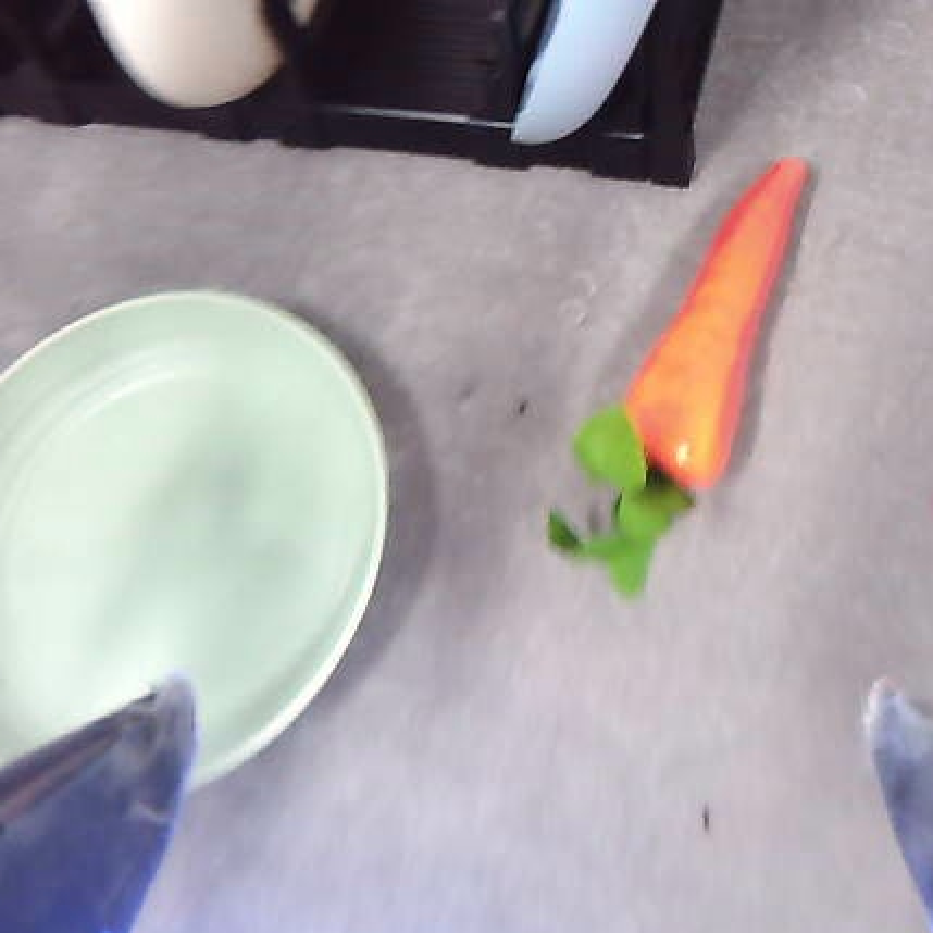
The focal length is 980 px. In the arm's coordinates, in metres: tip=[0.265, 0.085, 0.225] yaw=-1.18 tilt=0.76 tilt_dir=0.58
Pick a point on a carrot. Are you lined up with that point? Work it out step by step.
Carrot: at (716, 336)
Where the gripper would land if lowered vertically: (641, 825)
Gap right in the picture ≈ 0.033 m
Gap up in the picture ≈ 0.163 m
Picture right, in the arm's axes = (cos(yaw), sin(yaw)) = (cos(-1.18), sin(-1.18)) = (0.381, -0.925)
Picture up, in the arm's axes = (-sin(yaw), cos(yaw)) = (0.925, 0.381)
Move = gap right · picture right + gap up · picture up = 0.033 · (0.381, -0.925) + 0.163 · (0.925, 0.381) = (0.163, 0.032) m
New position = tip + move = (0.265, 0.085) + (0.163, 0.032) = (0.428, 0.117) m
Distance to move = √(0.163² + 0.032²) = 0.166 m
Lined up (within 0.02 m)? 0.166 ≥ 0.02, so no
